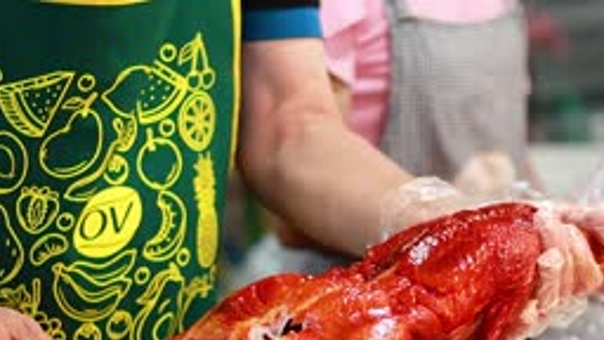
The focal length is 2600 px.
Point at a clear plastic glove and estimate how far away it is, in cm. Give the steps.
Pixel: (553, 260)
Opposite edges: (390, 194), (600, 277)
Span in pixels = √((600 − 390)² + (277 − 194)²) = 226 px
Physical span ≈ 18.2 cm
Distance from the camera = focal length × physical span ÷ span in pixels = 2600 × 18.2 ÷ 226 = 209.4 cm
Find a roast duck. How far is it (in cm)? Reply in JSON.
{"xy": [383, 317], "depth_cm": 198.6}
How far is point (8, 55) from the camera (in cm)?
221.6
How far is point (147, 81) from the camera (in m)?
2.275
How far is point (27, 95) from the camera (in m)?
2.227
